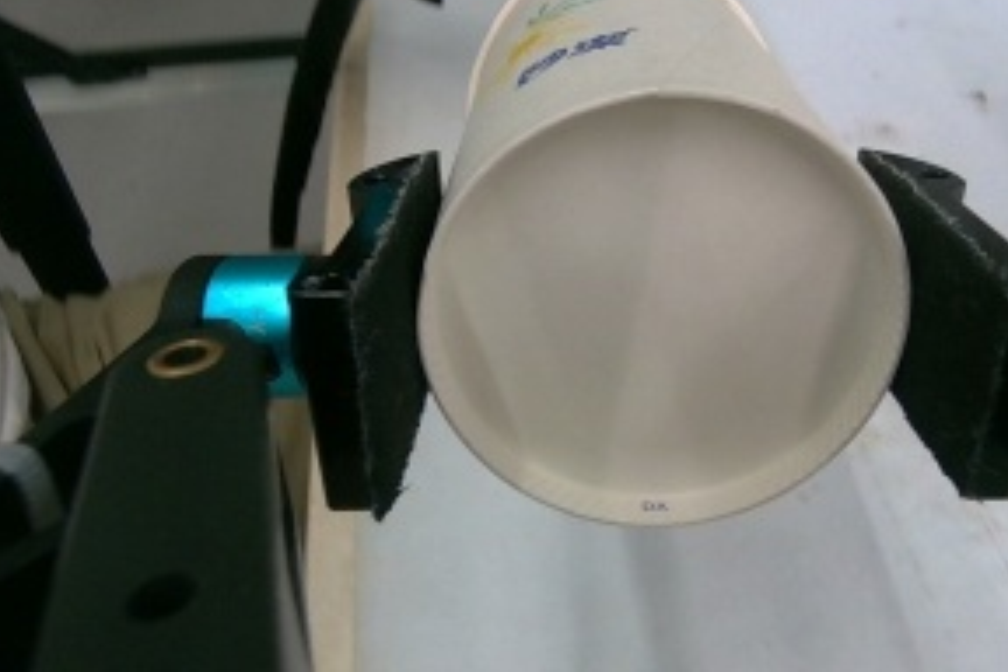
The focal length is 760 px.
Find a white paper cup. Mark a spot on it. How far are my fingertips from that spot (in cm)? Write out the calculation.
Where the fingertips would meet: at (647, 295), depth ≈ 11.2 cm
White paper cup: at (663, 302), depth ≈ 8.1 cm
Forward = object depth − fingertip depth = 8.1 − 11.2 = -3.1 cm
Right of the fingertips ≈ -0.1 cm
Down from the fingertips ≈ -0.1 cm
Distance = √(forward² + right² + down²) = √((-3.1)² + (-0.1)² + (-0.1)²) = 3.1 cm
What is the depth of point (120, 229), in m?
1.137
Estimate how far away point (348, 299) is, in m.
0.069
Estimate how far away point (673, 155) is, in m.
0.073
